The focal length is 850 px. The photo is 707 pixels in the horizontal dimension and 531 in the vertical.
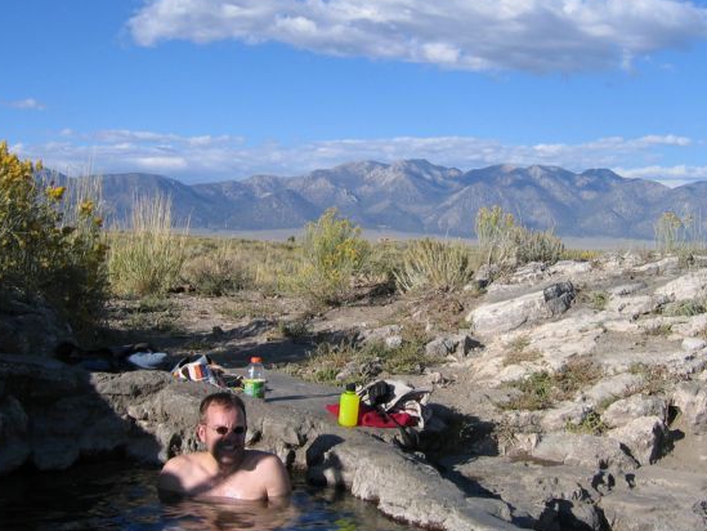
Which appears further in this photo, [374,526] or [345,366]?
[345,366]

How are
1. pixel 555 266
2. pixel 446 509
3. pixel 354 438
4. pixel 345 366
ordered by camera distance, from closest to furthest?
pixel 446 509 < pixel 354 438 < pixel 345 366 < pixel 555 266

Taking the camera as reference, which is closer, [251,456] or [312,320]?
[251,456]

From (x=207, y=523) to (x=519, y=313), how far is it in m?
5.13

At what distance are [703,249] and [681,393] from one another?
5152mm

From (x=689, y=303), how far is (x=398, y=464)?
4.29m

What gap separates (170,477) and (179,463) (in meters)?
0.11

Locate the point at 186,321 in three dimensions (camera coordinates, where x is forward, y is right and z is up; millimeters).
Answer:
(11750, -2299, -769)

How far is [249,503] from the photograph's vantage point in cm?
557

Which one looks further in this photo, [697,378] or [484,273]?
[484,273]

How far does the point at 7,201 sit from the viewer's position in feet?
28.2

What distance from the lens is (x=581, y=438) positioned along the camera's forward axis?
6421mm

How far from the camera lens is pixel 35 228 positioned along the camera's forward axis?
9006 millimetres

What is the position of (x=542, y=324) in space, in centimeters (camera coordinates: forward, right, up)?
(914, 203, -63)

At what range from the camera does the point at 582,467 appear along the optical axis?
20.2 feet

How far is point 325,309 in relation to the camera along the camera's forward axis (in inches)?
497

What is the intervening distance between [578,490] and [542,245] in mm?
7897

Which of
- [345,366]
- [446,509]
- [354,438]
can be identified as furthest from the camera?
[345,366]

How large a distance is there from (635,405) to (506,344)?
2.26 meters

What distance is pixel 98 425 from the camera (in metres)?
6.70

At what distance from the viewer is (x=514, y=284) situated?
10.9m

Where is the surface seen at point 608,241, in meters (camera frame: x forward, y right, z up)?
(20.00, 5.99, 0.56)

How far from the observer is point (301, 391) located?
7558mm
